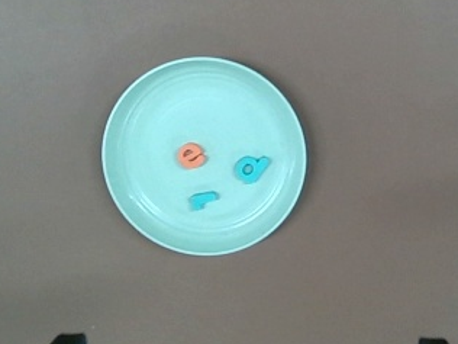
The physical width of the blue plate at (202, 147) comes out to 7.8 inches.
